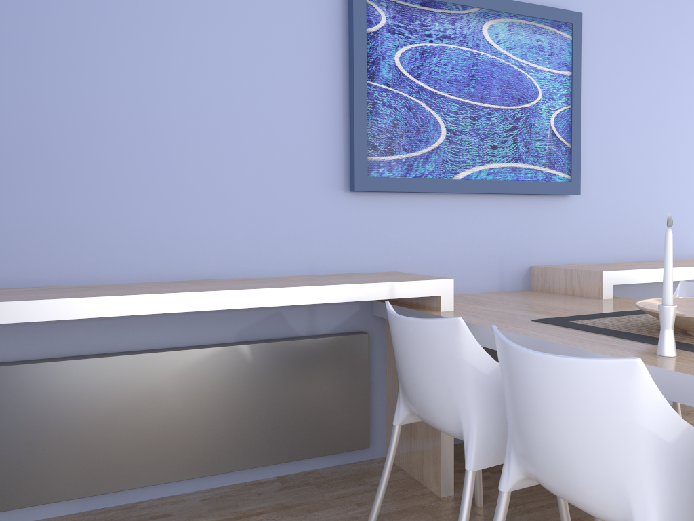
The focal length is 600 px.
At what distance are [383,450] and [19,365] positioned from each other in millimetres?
1531

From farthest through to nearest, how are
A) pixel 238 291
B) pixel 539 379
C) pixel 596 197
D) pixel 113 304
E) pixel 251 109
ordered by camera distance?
1. pixel 596 197
2. pixel 251 109
3. pixel 238 291
4. pixel 113 304
5. pixel 539 379

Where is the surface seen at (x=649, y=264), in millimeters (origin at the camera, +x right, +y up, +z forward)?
(1531, -19, 3040)

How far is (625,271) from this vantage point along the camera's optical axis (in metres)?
2.65

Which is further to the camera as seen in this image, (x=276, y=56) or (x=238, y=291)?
(x=276, y=56)

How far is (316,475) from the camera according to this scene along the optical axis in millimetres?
2532

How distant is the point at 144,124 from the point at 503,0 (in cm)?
173

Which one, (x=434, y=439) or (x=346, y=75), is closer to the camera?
(x=434, y=439)

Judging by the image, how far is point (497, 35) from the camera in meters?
2.79

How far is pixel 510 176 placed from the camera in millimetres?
2857

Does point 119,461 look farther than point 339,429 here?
No

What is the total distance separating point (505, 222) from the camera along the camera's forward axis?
2944 mm

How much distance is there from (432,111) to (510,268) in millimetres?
875

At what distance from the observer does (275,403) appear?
242cm

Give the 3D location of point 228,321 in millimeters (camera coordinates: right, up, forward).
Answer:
(-475, -243, 2413)

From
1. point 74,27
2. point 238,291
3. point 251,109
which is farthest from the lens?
point 251,109

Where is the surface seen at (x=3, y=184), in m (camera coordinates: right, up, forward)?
(-1.19, 0.26, 2.07)

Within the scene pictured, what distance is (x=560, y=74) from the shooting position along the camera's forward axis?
2.95m

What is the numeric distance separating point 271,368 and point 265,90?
1120 millimetres

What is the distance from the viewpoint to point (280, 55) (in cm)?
245

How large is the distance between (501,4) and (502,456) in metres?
2.07

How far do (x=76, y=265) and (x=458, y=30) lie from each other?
1.89 m

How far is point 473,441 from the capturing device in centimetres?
166
